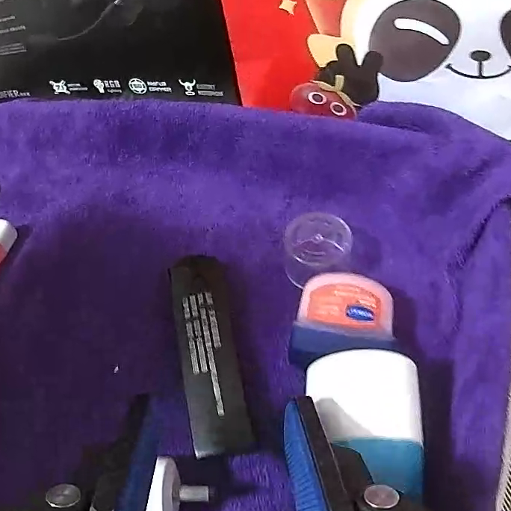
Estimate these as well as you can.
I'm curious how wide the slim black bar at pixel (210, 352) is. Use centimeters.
2.0cm
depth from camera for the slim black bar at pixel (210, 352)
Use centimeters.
15.9cm
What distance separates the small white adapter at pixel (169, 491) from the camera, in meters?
0.130m
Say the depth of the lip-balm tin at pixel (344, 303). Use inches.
6.0in
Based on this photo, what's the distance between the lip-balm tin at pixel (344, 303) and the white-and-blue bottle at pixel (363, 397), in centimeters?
4.1cm
